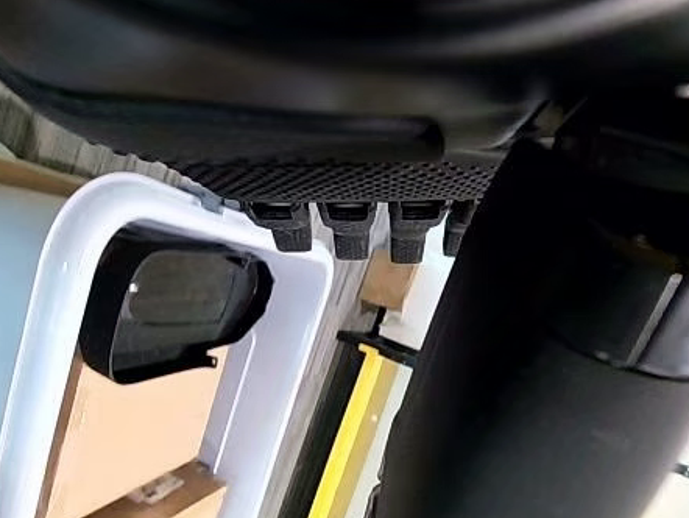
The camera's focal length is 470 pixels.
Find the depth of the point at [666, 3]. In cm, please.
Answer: Approximately 4.2 cm
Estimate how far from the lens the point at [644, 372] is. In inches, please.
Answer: Approximately 2.0 in
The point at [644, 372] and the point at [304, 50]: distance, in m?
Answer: Approximately 0.050 m
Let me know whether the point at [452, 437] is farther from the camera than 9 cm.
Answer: Nope
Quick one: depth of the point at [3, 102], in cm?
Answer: Approximately 70.5 cm
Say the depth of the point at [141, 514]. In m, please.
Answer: Approximately 0.558 m
